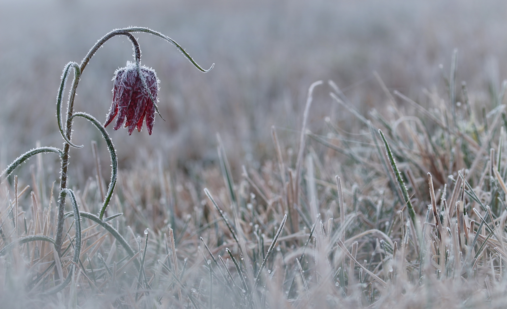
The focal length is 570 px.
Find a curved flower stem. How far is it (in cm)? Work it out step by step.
Location: (73, 96)
Edge pixels: (55, 248), (140, 27)
Span in pixels = sqrt((140 - 55)^2 + (248 - 27)^2) = 237 px
True span ≈ 12.5 cm
Distance from the camera = focal length * true span / span in pixels = 570 * 12.5 / 237 = 30.1 cm
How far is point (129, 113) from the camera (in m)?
0.309
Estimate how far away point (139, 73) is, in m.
0.298
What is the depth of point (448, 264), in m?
0.311
